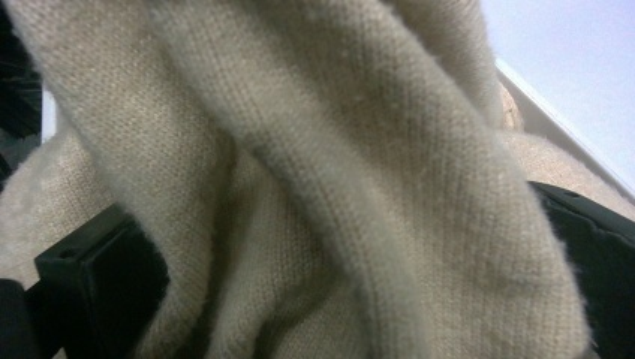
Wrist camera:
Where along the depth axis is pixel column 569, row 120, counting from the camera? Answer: 232 mm.
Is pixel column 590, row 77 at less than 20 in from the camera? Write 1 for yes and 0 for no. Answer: 1
